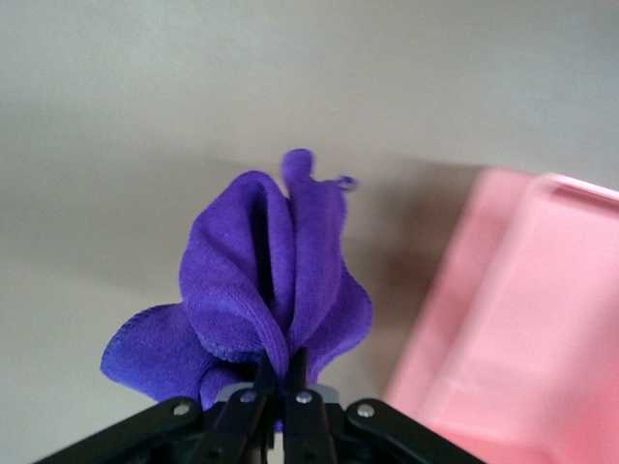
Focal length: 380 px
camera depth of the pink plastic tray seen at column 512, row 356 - 406 millimeters
